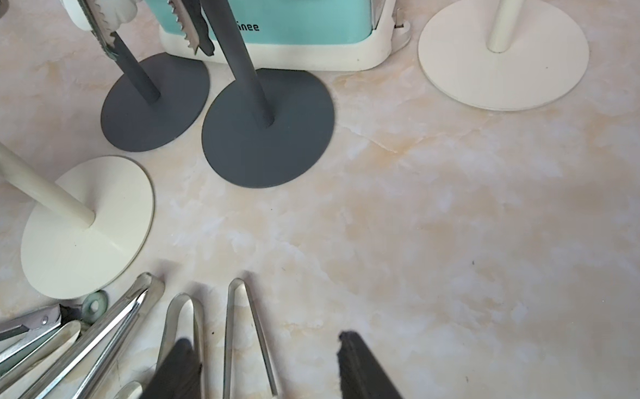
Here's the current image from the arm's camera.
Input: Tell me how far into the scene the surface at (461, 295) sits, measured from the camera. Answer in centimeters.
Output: 28.6 cm
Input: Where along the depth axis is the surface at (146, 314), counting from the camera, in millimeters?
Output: 304 mm
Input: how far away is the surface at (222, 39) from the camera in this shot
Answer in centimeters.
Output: 25.8 cm
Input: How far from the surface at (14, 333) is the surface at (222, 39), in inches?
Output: 12.1 in
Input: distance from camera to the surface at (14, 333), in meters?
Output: 0.309 m
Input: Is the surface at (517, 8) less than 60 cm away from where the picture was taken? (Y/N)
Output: Y
